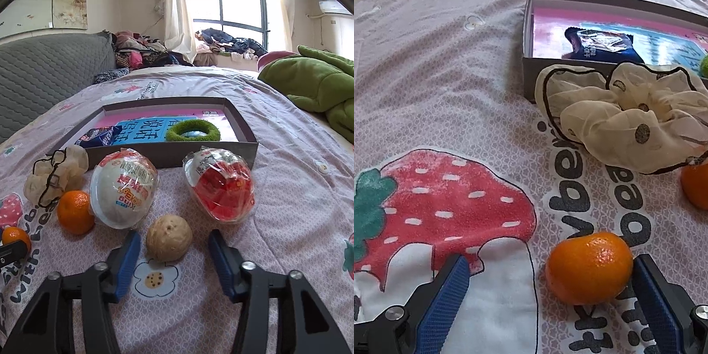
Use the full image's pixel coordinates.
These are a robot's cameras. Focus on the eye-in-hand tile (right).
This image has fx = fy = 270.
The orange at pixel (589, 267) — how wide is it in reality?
~3.8 centimeters.
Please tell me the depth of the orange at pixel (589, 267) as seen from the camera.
~10.2 centimeters.
